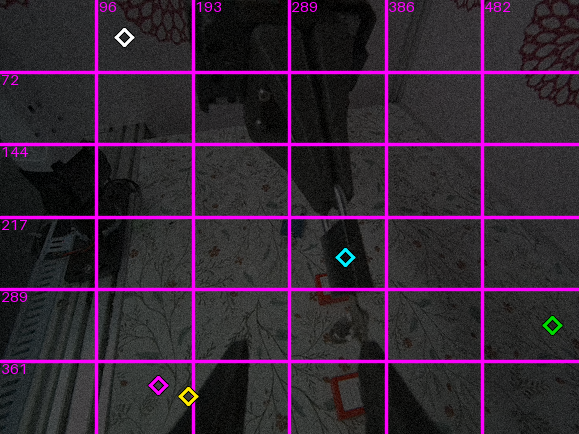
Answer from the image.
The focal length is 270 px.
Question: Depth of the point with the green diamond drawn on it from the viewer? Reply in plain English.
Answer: The point with the green diamond drawn on it appears at a camera distance of 14.8in.

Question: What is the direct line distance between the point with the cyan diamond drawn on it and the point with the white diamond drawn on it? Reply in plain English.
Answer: The vector from the point with the cyan diamond drawn on it to the point with the white diamond drawn on it has a length of 27.2in.

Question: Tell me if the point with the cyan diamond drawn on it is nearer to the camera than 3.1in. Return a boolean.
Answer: false

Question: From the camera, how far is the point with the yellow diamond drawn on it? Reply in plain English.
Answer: The camera is separated from the point with the yellow diamond drawn on it by 13.2in.

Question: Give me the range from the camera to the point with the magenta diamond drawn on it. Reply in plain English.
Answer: The depth at the point with the magenta diamond drawn on it is 13.5in.

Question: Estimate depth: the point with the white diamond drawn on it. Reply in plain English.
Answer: Relative to the camera, the point with the white diamond drawn on it sits at a depth of 22.2in.

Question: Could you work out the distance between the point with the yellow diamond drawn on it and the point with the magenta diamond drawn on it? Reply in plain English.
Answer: Taking depth into account, the point with the yellow diamond drawn on it and the point with the magenta diamond drawn on it are 1.6in apart.

